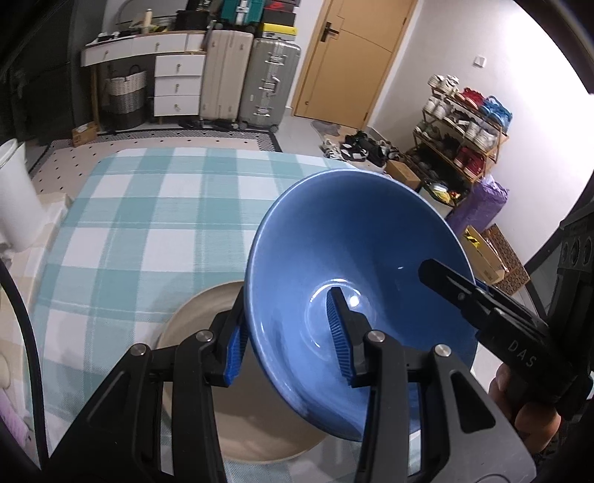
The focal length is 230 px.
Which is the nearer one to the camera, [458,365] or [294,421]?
[458,365]

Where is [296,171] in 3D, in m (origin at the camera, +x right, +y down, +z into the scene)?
(0.014, -0.142, 0.516)

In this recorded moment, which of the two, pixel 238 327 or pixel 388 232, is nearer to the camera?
pixel 238 327

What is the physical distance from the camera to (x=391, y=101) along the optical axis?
2.048m

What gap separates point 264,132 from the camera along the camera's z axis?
1.671 metres

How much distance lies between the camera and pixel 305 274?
0.155 m

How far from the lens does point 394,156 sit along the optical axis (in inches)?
70.60

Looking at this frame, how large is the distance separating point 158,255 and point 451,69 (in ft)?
7.644

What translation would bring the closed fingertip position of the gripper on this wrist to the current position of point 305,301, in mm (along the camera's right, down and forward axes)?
(11, 13, 22)

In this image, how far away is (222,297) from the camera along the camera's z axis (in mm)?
243

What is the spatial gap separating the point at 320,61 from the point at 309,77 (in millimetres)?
211

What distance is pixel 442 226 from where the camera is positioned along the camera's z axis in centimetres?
15.5

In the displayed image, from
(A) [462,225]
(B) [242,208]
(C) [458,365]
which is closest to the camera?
(C) [458,365]

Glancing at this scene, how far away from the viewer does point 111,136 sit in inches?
47.23

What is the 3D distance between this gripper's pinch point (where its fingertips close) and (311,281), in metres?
0.032

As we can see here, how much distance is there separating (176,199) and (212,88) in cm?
141.2

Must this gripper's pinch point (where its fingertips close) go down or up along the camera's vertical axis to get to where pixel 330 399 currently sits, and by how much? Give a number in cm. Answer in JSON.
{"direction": "down", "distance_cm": 5.6}

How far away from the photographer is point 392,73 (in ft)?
6.185

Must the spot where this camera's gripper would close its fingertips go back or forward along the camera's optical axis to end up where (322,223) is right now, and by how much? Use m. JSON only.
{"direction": "forward", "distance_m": 0.025}

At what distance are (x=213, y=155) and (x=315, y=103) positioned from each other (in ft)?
6.732

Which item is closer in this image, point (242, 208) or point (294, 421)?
point (294, 421)

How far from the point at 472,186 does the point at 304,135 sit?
142.5 cm

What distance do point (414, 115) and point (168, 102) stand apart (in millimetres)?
2175

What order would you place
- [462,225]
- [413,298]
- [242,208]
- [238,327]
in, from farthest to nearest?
[462,225]
[242,208]
[413,298]
[238,327]

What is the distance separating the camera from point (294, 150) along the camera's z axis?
1.605m

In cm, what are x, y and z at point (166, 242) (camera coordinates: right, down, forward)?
(-18.2, 1.4, 30.0)

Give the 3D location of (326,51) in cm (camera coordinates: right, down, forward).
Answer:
(35.2, -175.0, 165.5)
